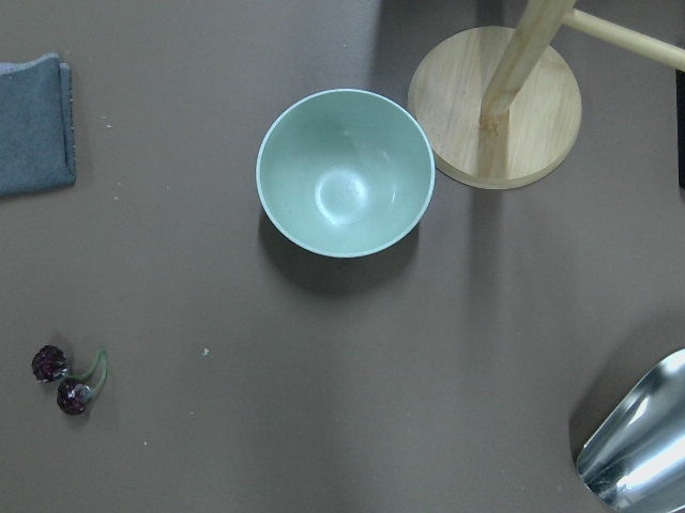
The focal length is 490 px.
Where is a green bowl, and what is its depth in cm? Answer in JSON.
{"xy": [346, 166], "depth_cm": 42.0}
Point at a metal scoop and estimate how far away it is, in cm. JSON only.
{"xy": [632, 462], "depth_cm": 36.2}
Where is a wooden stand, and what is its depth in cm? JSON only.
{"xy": [496, 96], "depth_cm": 39.9}
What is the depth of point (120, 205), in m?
0.428
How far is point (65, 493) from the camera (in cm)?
38.4
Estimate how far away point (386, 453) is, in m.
0.385
